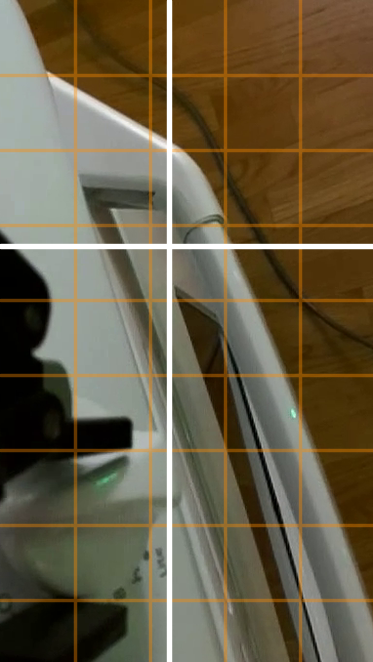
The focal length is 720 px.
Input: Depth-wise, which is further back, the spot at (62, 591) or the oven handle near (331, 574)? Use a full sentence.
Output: In this photo, of the spot at (62, 591) and the oven handle near (331, 574), the more distant one is the oven handle near (331, 574).
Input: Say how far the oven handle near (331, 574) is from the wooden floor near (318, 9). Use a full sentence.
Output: The vector from the oven handle near (331, 574) to the wooden floor near (318, 9) has a length of 102.7 centimeters.
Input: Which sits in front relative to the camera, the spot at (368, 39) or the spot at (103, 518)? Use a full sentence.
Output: In this photo, of the spot at (368, 39) and the spot at (103, 518), the one closer to the camera is the spot at (103, 518).
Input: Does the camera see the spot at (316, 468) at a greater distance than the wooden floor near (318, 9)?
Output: no
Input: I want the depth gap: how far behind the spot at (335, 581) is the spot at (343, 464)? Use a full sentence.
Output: Behind the spot at (335, 581), at a greater camera distance, sits the spot at (343, 464), by 76.2 centimeters.
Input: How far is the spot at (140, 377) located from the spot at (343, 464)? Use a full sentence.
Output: Measured point to point, the spot at (140, 377) and the spot at (343, 464) are 83.7 centimeters apart.
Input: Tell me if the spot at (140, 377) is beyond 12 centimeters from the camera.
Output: yes
